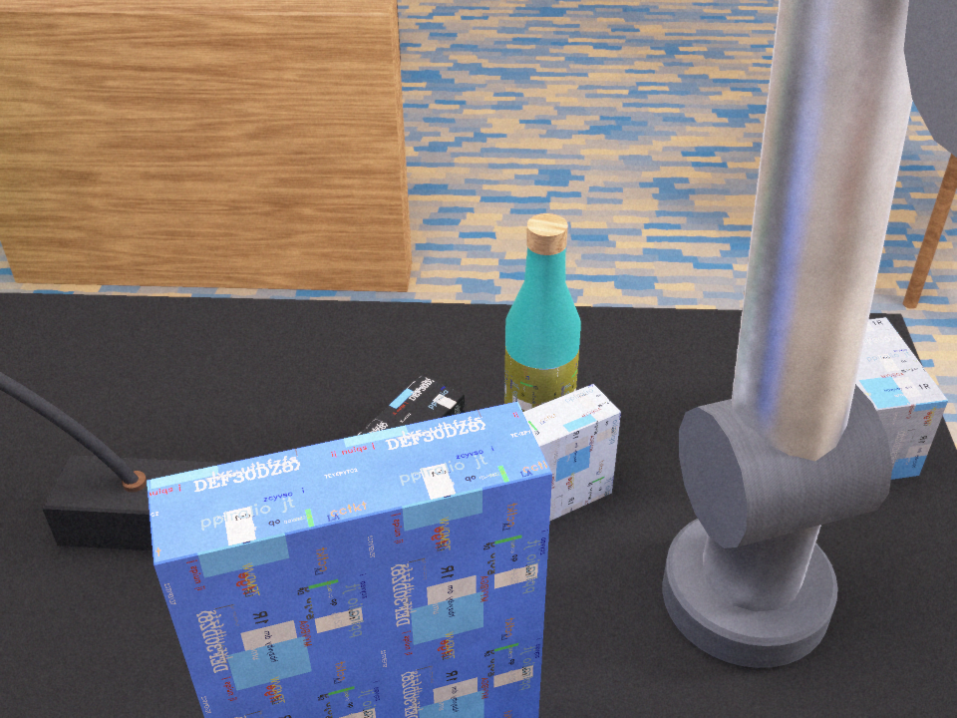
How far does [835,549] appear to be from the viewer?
843 mm

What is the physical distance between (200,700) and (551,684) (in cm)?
29.6

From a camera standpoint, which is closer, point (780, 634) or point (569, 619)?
point (780, 634)

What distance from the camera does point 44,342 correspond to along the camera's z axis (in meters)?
1.044

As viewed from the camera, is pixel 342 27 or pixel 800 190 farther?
pixel 342 27

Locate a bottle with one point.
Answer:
(542, 321)

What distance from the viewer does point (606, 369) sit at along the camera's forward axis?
1.008 meters

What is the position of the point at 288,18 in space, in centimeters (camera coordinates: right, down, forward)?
(-32.3, -57.9, 179.8)

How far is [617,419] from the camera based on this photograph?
83.1 centimetres

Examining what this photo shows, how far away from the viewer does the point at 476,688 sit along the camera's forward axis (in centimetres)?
60.5

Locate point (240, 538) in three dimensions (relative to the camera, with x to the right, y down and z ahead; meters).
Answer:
(-0.107, 0.081, 0.474)

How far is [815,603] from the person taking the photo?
0.762m

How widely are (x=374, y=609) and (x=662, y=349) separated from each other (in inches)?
22.31

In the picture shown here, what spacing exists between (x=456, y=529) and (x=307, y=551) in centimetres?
7.2

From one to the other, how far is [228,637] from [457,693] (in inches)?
6.01

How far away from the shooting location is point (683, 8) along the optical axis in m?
3.250

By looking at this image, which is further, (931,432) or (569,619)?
(931,432)

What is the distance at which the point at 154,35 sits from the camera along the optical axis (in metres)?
1.829
